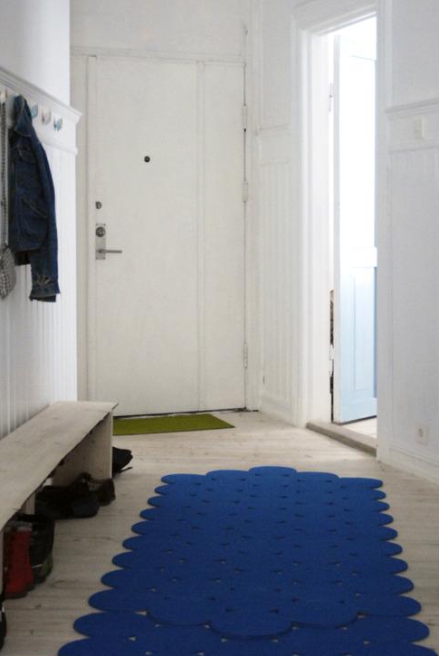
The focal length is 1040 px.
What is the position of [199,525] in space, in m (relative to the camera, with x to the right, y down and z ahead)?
(-0.07, 0.72, 3.89)

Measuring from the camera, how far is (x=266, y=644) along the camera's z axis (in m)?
2.77

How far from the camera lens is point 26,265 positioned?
4.15m

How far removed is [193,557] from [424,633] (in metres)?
0.92

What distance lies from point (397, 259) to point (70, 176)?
5.39 ft

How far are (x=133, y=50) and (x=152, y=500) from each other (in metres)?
2.99

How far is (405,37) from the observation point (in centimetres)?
472

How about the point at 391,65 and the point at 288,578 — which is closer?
the point at 288,578

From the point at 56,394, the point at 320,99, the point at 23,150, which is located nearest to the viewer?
the point at 23,150

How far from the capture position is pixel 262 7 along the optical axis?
6.22m

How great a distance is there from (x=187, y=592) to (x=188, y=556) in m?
0.35

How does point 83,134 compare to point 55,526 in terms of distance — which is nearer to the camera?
point 55,526

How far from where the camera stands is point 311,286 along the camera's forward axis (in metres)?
5.83

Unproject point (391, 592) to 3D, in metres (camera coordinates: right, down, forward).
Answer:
(0.52, 0.79, 3.16)

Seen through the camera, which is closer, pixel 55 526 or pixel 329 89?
pixel 55 526

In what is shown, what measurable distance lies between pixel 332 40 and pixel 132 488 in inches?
110

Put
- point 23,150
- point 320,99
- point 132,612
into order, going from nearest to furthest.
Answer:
point 132,612
point 23,150
point 320,99

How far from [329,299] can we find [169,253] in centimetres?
104

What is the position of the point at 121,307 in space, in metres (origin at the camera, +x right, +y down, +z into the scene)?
(-0.58, -0.13, 6.19)

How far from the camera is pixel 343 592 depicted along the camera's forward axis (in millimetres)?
3150

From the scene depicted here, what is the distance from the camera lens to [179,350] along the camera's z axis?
6.32m

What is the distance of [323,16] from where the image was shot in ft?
18.0

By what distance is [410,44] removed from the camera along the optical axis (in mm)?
4686
